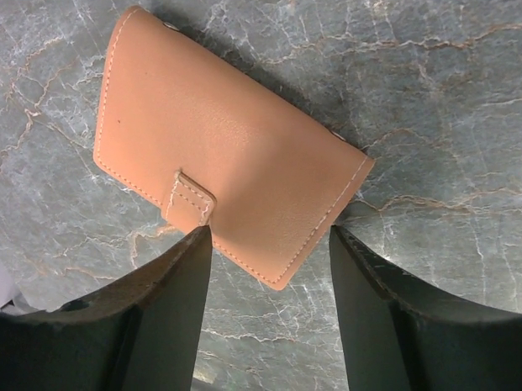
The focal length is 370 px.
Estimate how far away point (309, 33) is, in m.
0.118
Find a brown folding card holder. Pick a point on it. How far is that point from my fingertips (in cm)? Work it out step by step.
Where the fingertips would meet: pixel (269, 235), depth ≈ 14.9 cm
Brown folding card holder: pixel (240, 167), depth ≈ 13.3 cm
Forward = object depth − fingertip depth = 13.3 − 14.9 = -1.6 cm
Right of the fingertips ≈ -1.0 cm
Down from the fingertips ≈ -2.7 cm
Straight-line distance = √(forward² + right² + down²) = √((-1.6)² + (-1.0)² + (-2.7)²) = 3.3 cm
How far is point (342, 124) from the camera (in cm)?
12.9
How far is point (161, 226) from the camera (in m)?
0.208
